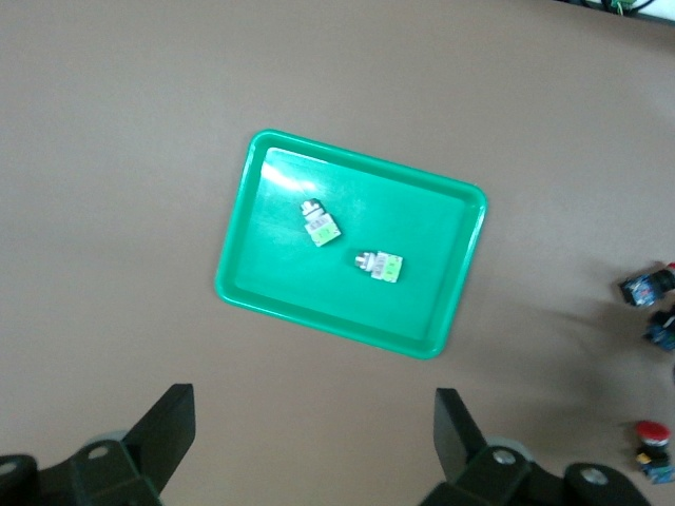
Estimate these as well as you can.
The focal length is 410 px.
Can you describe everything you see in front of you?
A green rectangular tray lies on a plain beige-grey surface, with two small white and light green items inside it. Some small dark objects with blue and red parts are at the right edge, and a bit of cabling shows in the top right corner. Two black gripper fingers reach in from the bottom.
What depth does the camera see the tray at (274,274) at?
approx. 60.3 cm
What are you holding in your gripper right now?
Nothing, it's empty
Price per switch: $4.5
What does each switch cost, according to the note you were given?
$4.5 per switch
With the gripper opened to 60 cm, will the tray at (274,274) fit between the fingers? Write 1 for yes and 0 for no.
1
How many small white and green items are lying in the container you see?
Two
